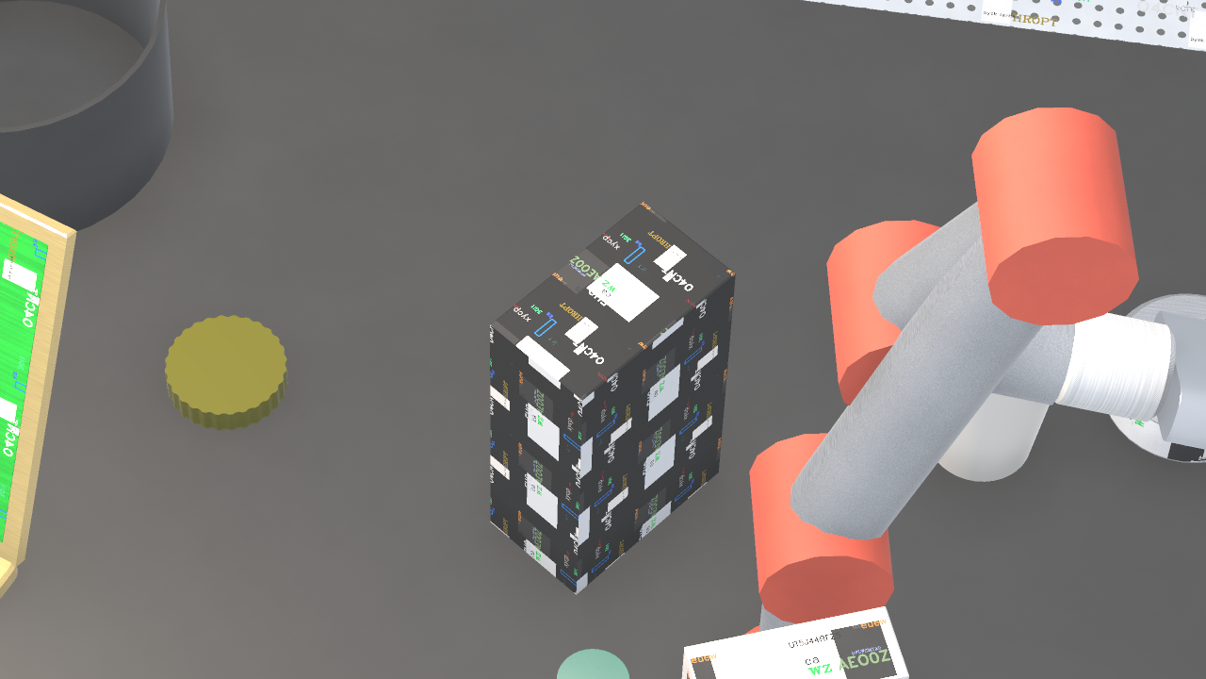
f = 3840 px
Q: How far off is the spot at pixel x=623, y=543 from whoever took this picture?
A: ~1.87 m
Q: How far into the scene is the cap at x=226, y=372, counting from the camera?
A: ~1.92 m
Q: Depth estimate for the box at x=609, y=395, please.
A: ~1.75 m
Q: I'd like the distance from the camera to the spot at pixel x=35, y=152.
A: ~1.92 m
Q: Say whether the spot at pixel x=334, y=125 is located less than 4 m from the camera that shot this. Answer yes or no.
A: yes
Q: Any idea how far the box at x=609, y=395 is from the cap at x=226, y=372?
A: ~0.26 m
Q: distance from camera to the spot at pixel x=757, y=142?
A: ~2.03 m
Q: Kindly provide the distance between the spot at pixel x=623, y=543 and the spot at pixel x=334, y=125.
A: ~0.31 m
